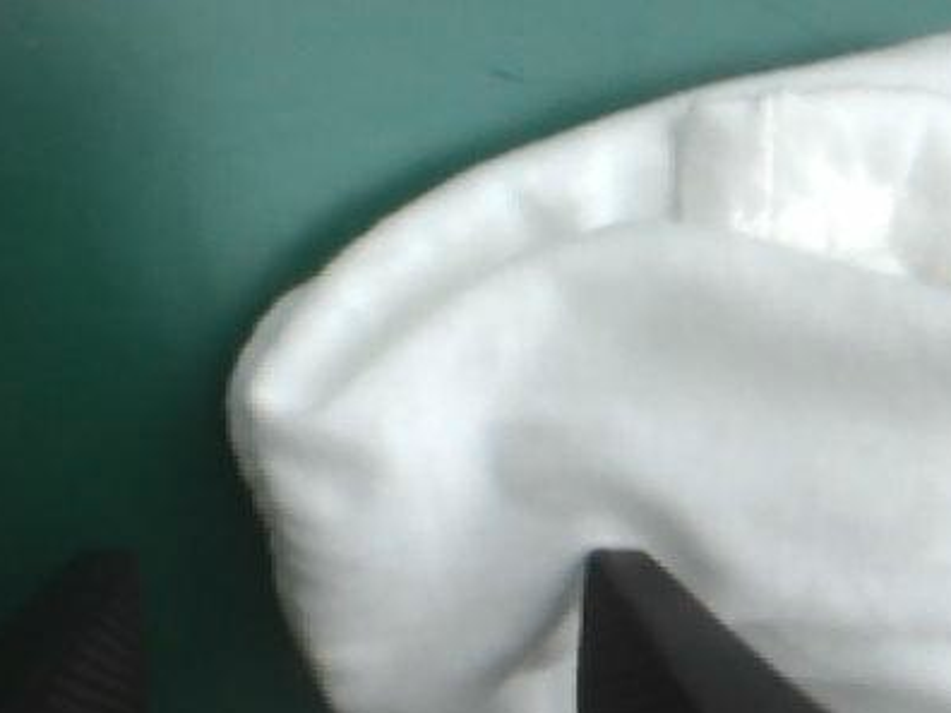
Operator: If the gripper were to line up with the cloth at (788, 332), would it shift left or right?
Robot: right
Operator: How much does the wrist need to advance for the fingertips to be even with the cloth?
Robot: around 19 millimetres
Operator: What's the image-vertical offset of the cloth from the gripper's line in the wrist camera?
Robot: up 25 millimetres
